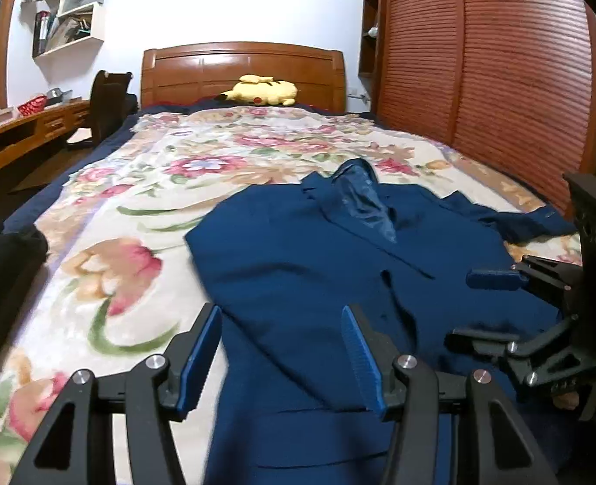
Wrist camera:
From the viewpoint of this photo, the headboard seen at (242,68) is 1.496 m away.
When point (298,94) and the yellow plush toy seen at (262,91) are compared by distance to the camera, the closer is the yellow plush toy seen at (262,91).
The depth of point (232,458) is 0.116 m.
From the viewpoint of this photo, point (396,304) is 0.254 m away.
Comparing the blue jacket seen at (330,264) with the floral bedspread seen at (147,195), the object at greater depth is the floral bedspread.
